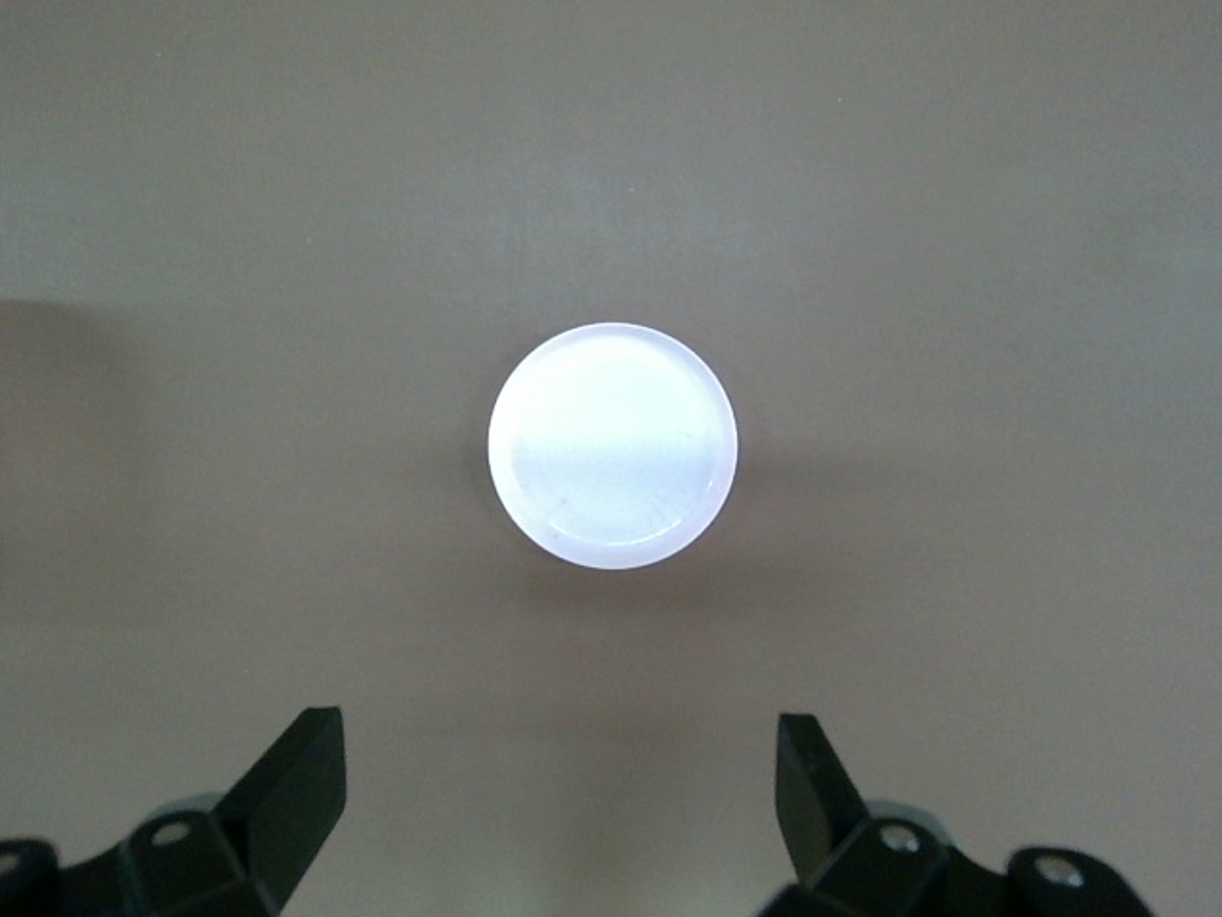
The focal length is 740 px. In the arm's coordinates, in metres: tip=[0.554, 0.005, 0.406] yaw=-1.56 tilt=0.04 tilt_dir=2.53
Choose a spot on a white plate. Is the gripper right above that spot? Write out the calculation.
White plate: pixel (613, 438)
Spot straight below the gripper: (608, 463)
Error right in the image ≈ 0.004 m
Error up in the image ≈ 0.019 m
Image right, in the arm's axes = (cos(yaw), sin(yaw)) = (cos(-1.56), sin(-1.56)) = (0.011, -1.000)
Image up, in the arm's axes = (-sin(yaw), cos(yaw)) = (1.000, 0.011)
Move = error right × image right + error up × image up = 0.004 × (0.011, -1.000) + 0.019 × (1.000, 0.011) = (0.019, -0.004) m
Goal = tip + move = (0.554, 0.005) + (0.019, -0.004) = (0.573, 0.001) m
Length of the move = √(0.019² + (-0.004)²) = 0.019 m
Lined up (within 0.02 m)? 0.019 < 0.02, so yes
